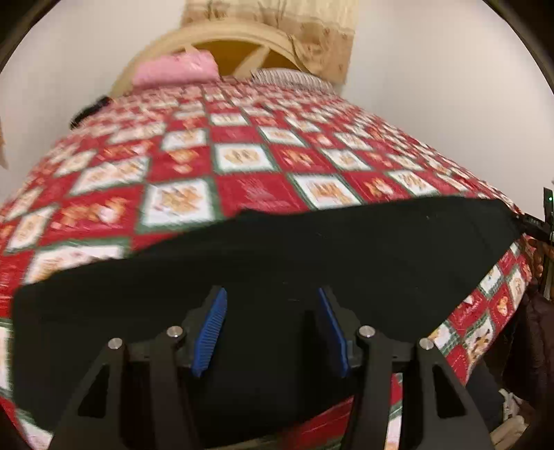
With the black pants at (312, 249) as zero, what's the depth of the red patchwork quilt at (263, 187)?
3.5 inches

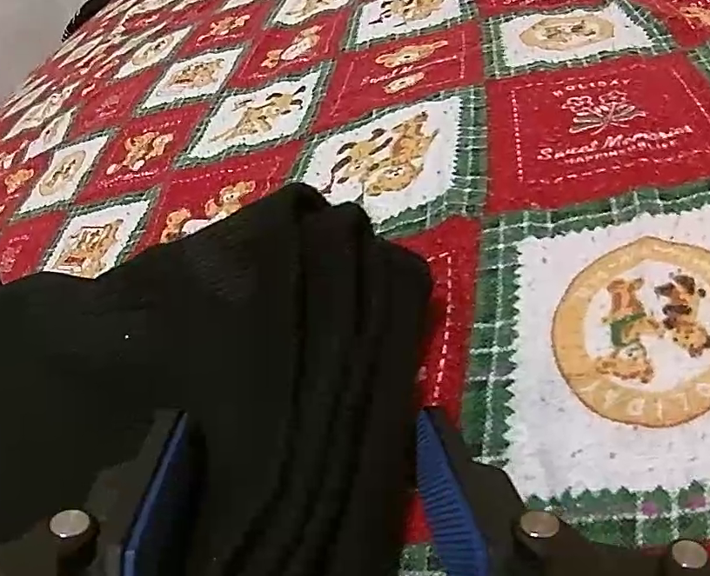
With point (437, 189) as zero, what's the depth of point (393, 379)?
-2.2 inches

